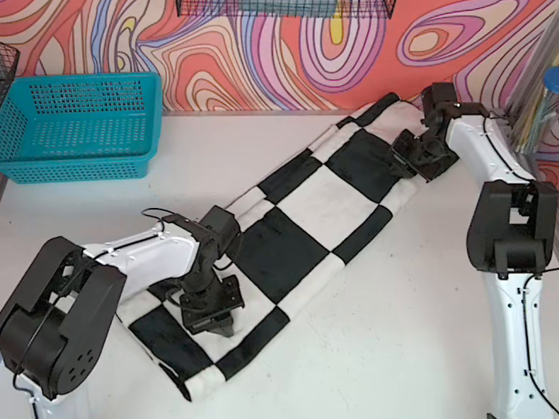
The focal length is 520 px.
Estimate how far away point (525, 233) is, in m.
0.70
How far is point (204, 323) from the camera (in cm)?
80.9
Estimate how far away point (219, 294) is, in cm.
80.4
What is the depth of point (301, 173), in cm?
110.1
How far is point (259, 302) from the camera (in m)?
0.93
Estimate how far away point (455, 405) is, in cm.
82.7
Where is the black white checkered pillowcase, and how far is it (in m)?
(298, 224), 1.019 m
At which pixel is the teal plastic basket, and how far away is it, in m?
(114, 131), 1.194 m
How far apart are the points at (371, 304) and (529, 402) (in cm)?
29.9
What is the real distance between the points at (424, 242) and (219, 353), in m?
0.45
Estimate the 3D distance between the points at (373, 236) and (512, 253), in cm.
33.0
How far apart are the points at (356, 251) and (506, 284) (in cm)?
32.7
